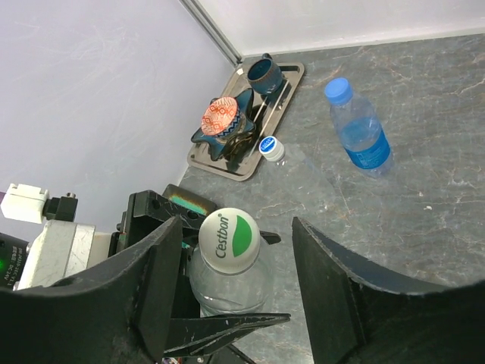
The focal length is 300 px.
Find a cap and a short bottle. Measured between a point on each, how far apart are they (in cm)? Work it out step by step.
Cap: pixel (229, 236), depth ~ 15.7 cm
Short bottle: pixel (293, 171), depth ~ 44.3 cm
Offset in the image plane ~ 9.6 cm
Depth offset = 44.3 - 15.7 = 28.6 cm
Distance = sqrt(offset in the image plane**2 + depth offset**2) = sqrt(9.6**2 + 28.6**2) = 30.2 cm
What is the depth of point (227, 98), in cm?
77.0
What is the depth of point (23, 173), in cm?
62.8
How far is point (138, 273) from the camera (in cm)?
8.5
